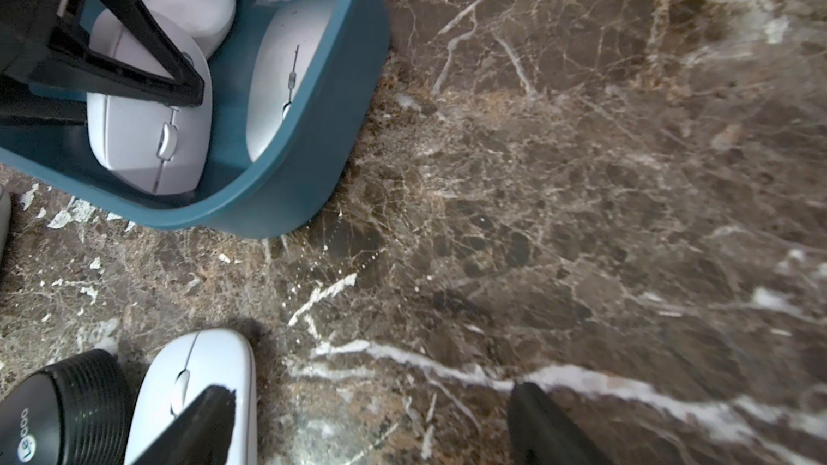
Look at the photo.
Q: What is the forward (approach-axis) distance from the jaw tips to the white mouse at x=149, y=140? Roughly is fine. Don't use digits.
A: One hundred seven millimetres
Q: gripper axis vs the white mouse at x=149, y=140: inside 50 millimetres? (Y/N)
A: N
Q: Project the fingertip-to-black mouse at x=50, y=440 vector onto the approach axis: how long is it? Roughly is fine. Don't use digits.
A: Thirty-two millimetres
